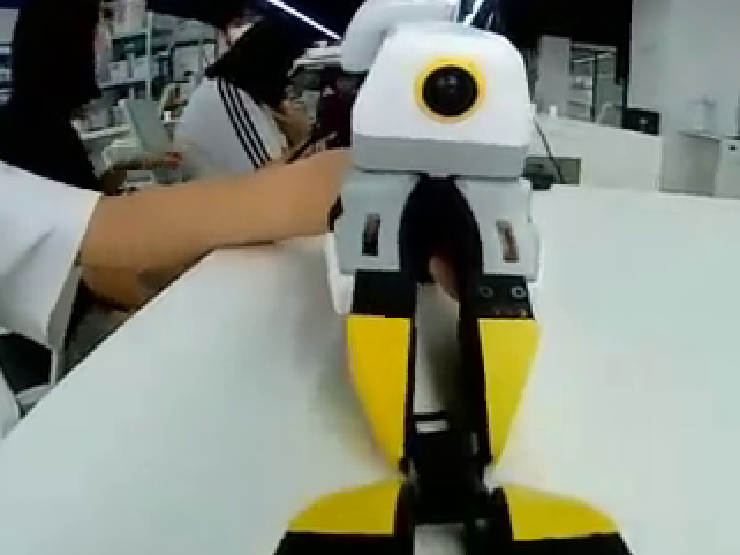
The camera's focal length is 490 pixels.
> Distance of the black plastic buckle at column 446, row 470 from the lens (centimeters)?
14.2
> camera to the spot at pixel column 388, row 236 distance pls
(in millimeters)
199
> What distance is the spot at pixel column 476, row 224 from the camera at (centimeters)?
19.9
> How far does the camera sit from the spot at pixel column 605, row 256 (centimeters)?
34.4
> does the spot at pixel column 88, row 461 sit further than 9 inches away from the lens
nope
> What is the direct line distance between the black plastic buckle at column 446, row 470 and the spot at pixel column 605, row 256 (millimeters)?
268
